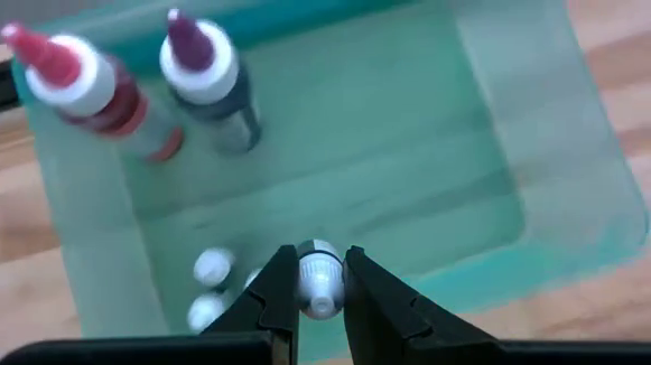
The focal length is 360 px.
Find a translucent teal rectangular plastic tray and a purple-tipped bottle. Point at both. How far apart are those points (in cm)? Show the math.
Translucent teal rectangular plastic tray: at (462, 146), depth ~ 22.9 cm
Purple-tipped bottle: at (207, 77), depth ~ 13.4 cm
Offset across the image ~ 13.8 cm
Depth offset = 22.9 - 13.4 = 9.5 cm
Total distance = sqrt(offset across the image**2 + depth offset**2) = sqrt(13.8**2 + 9.5**2) = 16.8 cm
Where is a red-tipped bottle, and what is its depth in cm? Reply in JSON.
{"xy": [86, 95], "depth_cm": 13.5}
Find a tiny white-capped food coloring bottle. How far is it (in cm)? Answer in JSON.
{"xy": [317, 279], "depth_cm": 9.3}
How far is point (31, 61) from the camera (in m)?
0.119
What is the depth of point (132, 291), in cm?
22.1
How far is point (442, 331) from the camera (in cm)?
6.1
